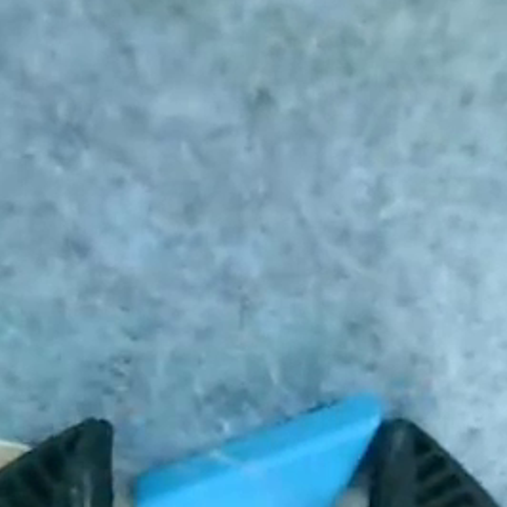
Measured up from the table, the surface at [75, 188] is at 0.0 inches.
